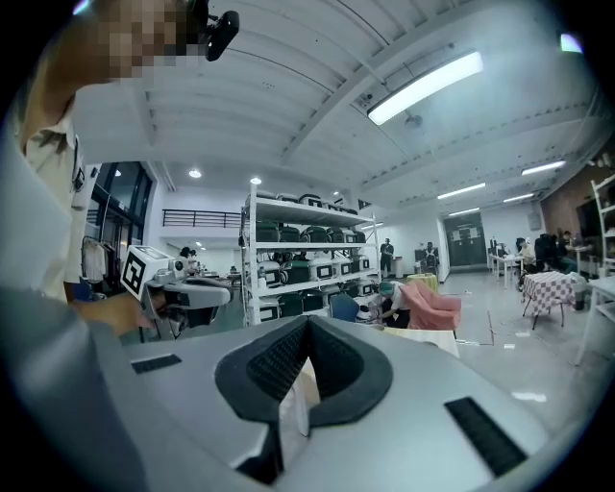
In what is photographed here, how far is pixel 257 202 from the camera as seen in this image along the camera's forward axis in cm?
126.7

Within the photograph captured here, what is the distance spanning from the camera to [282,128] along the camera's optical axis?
1.534 m

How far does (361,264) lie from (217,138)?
9.220ft

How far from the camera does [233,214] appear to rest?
6.928m

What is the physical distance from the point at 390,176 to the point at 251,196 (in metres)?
2.692

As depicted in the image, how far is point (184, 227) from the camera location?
549.7 centimetres

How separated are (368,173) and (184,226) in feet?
25.240

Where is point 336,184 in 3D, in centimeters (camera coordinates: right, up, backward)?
(51.1, 118.4, -265.9)

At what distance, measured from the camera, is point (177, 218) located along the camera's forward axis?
536.1cm

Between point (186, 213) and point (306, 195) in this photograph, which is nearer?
point (306, 195)

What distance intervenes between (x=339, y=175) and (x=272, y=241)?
2.118 meters

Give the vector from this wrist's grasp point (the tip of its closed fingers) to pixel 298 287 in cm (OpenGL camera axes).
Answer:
(-11.5, -37.8, -130.5)

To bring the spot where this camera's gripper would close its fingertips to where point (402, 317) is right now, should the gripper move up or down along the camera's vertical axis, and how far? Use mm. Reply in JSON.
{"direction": "down", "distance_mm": 1065}

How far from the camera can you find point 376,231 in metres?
2.348

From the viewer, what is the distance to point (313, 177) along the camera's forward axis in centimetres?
237.2

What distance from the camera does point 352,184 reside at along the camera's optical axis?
2.930 meters

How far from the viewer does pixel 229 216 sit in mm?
6767

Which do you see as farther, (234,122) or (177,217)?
(177,217)

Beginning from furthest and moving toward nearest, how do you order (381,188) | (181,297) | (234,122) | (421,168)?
(381,188) → (421,168) → (234,122) → (181,297)

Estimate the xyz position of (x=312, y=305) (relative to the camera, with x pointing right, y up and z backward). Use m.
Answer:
(0.028, -0.739, -1.691)

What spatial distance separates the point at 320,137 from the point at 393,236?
4.821 meters

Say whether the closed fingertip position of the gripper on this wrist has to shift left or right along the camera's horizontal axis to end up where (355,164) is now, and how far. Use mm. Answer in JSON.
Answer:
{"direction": "right", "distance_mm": 834}

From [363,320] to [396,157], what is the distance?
285.8 cm

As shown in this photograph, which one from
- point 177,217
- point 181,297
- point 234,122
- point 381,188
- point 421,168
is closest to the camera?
point 181,297

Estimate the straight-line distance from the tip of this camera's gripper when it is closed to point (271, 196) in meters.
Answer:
1.635

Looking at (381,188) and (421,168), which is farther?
(381,188)

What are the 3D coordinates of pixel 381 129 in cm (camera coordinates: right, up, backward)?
(96.4, 158.3, -154.6)
